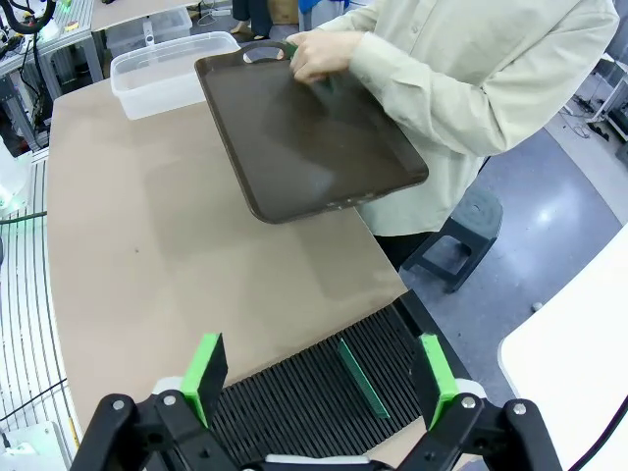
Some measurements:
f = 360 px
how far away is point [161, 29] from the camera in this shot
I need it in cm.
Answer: 161.7 centimetres
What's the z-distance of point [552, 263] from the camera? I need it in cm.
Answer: 180.9 centimetres
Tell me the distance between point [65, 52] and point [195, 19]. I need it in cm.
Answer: 150.2 centimetres
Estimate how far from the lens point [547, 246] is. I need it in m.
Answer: 1.872 metres
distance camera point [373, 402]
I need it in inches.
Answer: 17.2 inches
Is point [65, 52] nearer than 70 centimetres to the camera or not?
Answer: no
